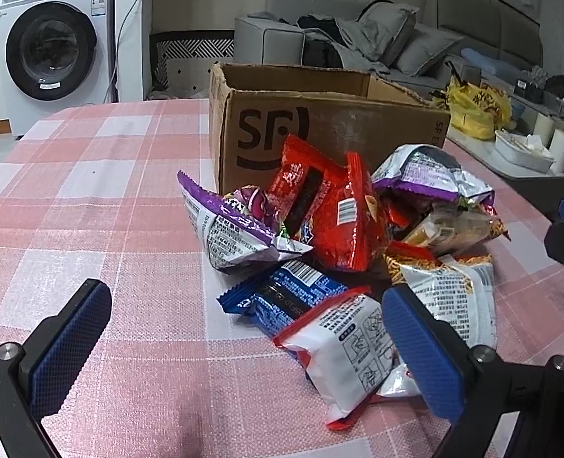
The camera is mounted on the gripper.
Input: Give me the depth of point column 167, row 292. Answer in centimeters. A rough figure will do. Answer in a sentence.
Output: Along the camera's viewing axis, point column 167, row 292 is 27 centimetres out.
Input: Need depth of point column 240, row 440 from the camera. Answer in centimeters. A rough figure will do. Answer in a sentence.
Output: The camera sees point column 240, row 440 at a depth of 17 centimetres.
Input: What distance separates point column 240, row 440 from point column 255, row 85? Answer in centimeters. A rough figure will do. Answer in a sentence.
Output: A straight line from point column 240, row 440 to point column 255, row 85 would be 42 centimetres long.
